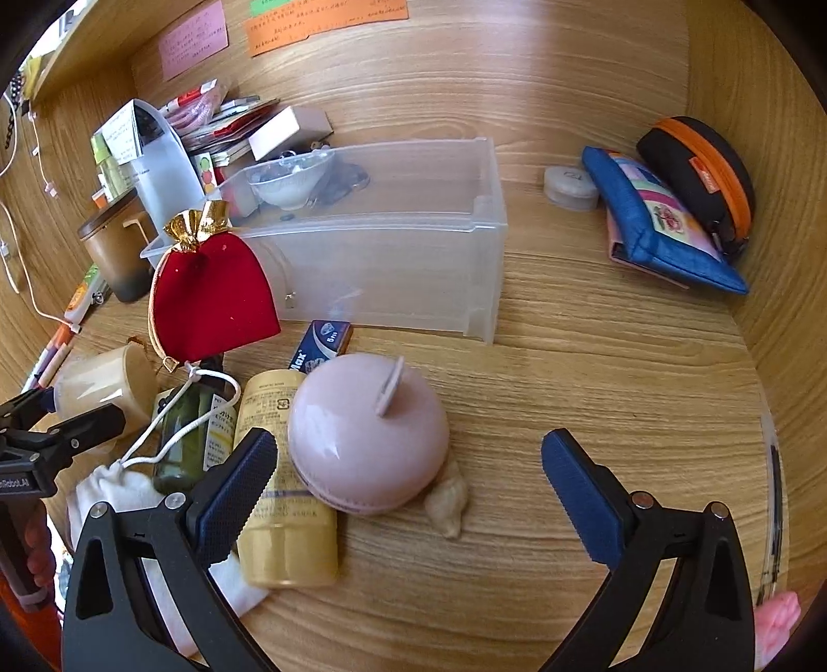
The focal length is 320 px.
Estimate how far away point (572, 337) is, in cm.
17.8
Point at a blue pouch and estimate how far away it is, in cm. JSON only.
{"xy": [657, 223], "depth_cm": 16.0}
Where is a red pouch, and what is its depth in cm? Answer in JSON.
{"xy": [210, 295], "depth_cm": 15.4}
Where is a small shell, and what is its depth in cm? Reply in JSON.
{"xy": [447, 502], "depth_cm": 12.2}
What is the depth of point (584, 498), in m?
0.072
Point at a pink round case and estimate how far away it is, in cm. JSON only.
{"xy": [362, 434], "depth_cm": 9.9}
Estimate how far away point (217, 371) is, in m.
0.152
